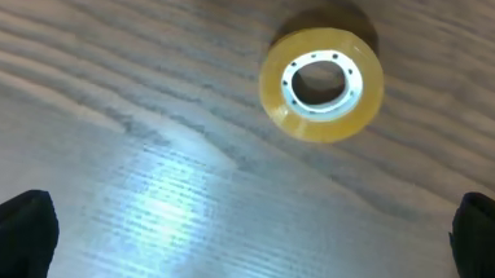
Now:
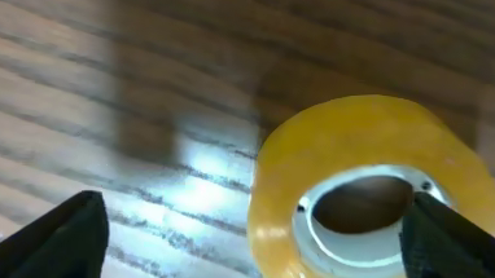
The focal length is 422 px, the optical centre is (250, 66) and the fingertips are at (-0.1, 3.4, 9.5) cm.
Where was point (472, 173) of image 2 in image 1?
[367, 56]
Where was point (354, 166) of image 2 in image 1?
[311, 50]
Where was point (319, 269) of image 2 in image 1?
[295, 110]
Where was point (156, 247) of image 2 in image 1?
[203, 115]
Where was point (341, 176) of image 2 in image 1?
[307, 57]
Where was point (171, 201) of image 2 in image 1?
[216, 86]
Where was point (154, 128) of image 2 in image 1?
[209, 43]
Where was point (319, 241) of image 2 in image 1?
[294, 96]
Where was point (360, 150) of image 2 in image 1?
[314, 42]
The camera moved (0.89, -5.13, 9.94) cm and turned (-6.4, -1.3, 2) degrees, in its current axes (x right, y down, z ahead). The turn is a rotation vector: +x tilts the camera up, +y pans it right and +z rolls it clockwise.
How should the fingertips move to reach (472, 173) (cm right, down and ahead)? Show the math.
Same point in image 1: (367, 56)
Lens distortion: small
Corrected for the turn = (367, 56) rotated by (6.4, 1.3, -2) degrees = (377, 4)
Shift in y = 4 − 173 = -169 px
Pixels from centre = 4 − 66 = -62 px
Depth = (focal length × move down − pixels from centre × move ahead) ÷ shift = (422 × (-5.13) − (-62) × 9.94) ÷ (-169) = (-2164.86 − (-616.28)) ÷ (-169) = -1548.58 ÷ (-169) = 9.2 cm
Right of the camera = (x − centre x) × depth ÷ focal length = (472 − 250) × 9.2 ÷ 422 = 4.8 cm
Down from the camera = (y − centre y) × depth ÷ focal length = (173 − 66) × 9.2 ÷ 422 = 2.3 cm
From the fingertips = (right, down, depth) − fingertips = (4.8, 2.3, 9.2) − (-0.1, 3.4, 9.5) = (4.9, -1.1, -0.3) cm
Between the fingers? maybe
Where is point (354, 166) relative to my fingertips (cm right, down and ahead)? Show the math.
Same point in image 1: (311, 50)
Lens distortion: small
Corrected for the turn = (311, 50) rotated by (6.4, 1.3, -2) degrees = (320, 0)
Shift in y = 0 − 166 = -166 px
Pixels from centre = 0 − 66 = -66 px
Depth = (focal length × move down − pixels from centre × move ahead) ÷ shift = (422 × (-5.13) − (-66) × 9.94) ÷ (-166) = (-2164.86 − (-656.04)) ÷ (-166) = -1508.82 ÷ (-166) = 9.1 cm
Right of the camera = (x − centre x) × depth ÷ focal length = (354 − 250) × 9.1 ÷ 422 = 2.2 cm
Down from the camera = (y − centre y) × depth ÷ focal length = (166 − 66) × 9.1 ÷ 422 = 2.2 cm
From the fingertips = (right, down, depth) − fingertips = (2.2, 2.2, 9.1) − (-0.1, 3.4, 9.5) = (2.3, -1.2, -0.4) cm
Between the fingers? maybe
